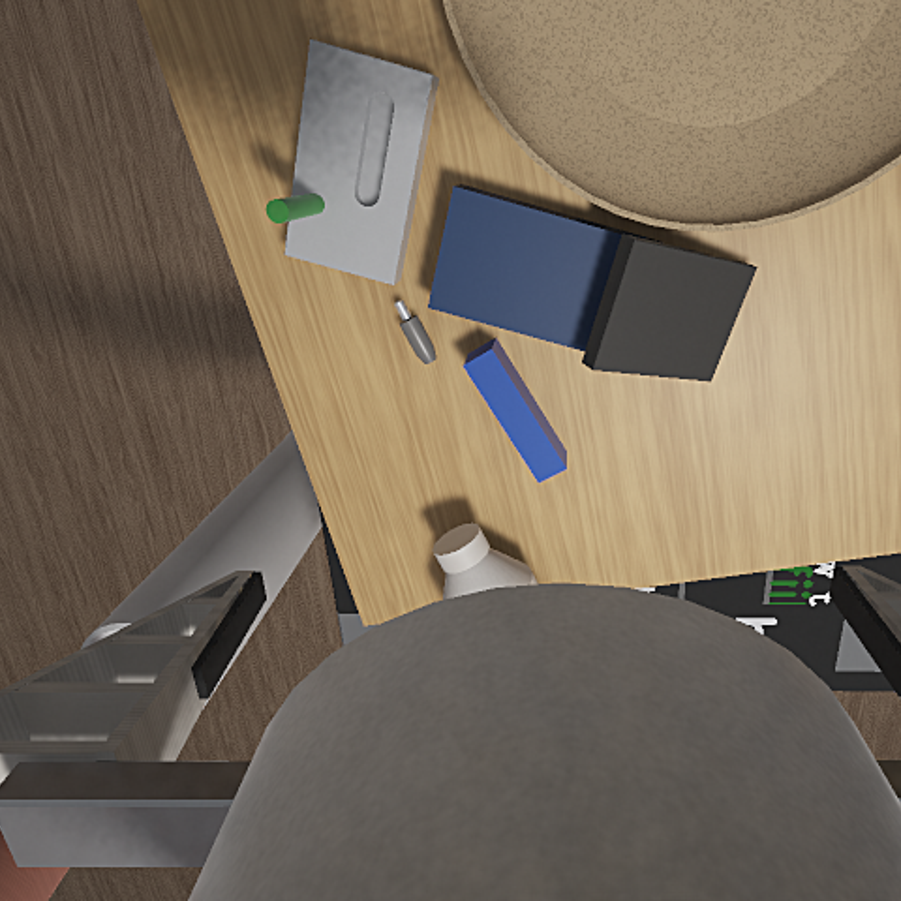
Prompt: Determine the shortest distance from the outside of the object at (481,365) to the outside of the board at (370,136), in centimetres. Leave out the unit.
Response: 5

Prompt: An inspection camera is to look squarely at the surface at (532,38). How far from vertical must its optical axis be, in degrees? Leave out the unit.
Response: 24

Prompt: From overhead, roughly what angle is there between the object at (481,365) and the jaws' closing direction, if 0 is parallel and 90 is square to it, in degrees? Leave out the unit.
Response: 60

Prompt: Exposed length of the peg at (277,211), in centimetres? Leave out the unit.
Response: 5

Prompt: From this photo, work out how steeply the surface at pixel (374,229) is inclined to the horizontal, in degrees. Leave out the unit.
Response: 0

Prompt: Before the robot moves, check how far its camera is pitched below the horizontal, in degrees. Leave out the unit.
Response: 65

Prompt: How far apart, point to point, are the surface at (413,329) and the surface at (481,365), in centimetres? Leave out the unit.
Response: 4

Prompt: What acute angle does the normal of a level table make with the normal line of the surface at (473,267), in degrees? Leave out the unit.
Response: 0

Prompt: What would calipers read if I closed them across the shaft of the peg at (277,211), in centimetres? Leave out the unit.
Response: 1

